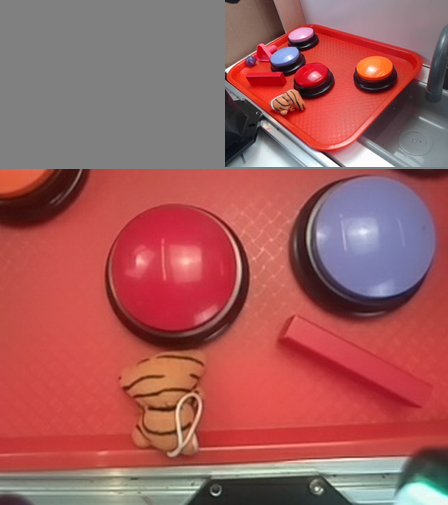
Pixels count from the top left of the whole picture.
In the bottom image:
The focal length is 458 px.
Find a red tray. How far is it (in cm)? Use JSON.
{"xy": [29, 407], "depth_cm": 28.9}
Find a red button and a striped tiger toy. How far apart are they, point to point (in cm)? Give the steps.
Red button: pixel (177, 271), depth: about 25.2 cm
Striped tiger toy: pixel (166, 399), depth: about 25.3 cm
Difference across the image: about 7.1 cm
Depth difference = 25.3 - 25.2 = 0.1 cm
Straight-line distance = sqrt(difference across the image^2 + depth difference^2) = sqrt(7.1^2 + 0.1^2) = 7.1 cm
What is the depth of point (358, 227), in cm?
26.0
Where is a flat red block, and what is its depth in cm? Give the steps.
Position in the image: (354, 358)
Opposite edges: (285, 326), (428, 398)
Span in pixels = sqrt((428 - 285)^2 + (398 - 326)^2) = 160 px
Real span: about 9.6 cm
Distance = focal length * real span / span in pixels = 458 * 9.6 / 160 = 27.5 cm
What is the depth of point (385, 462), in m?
0.282
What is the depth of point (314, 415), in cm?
28.9
